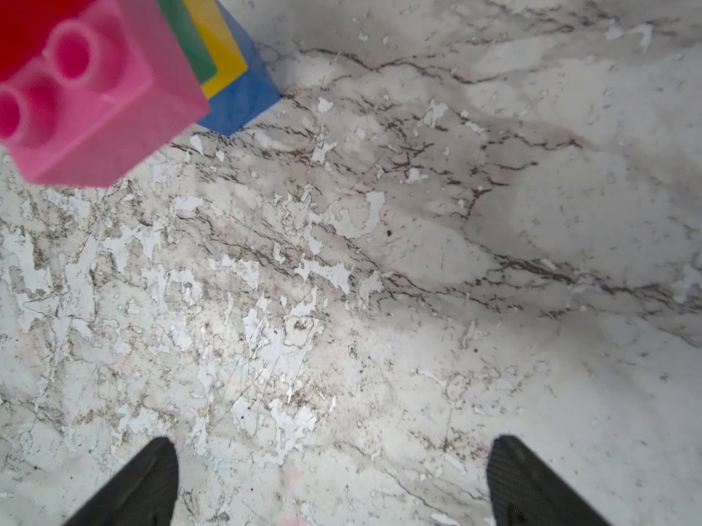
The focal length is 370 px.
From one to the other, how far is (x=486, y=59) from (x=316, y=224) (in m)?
0.095

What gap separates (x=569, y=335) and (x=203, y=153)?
18.0 centimetres

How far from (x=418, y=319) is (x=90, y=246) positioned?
0.174 meters

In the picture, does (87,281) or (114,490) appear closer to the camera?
(114,490)

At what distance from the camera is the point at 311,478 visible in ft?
0.605

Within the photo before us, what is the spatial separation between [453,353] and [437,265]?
0.119 feet

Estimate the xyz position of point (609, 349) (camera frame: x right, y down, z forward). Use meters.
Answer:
(0.103, 0.032, 0.160)

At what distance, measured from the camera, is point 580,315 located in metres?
0.160

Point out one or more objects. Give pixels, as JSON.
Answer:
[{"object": "pink building block", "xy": [110, 109]}]

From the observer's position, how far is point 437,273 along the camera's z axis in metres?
0.166

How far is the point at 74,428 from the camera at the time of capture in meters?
0.203

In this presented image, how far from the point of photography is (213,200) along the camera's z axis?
178 mm

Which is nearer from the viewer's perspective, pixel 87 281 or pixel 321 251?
pixel 321 251

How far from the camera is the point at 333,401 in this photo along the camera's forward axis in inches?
7.04

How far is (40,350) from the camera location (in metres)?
0.202

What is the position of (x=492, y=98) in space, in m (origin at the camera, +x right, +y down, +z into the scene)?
(0.057, -0.063, 0.156)

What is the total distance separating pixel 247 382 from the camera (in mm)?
184

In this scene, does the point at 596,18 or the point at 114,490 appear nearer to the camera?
the point at 114,490
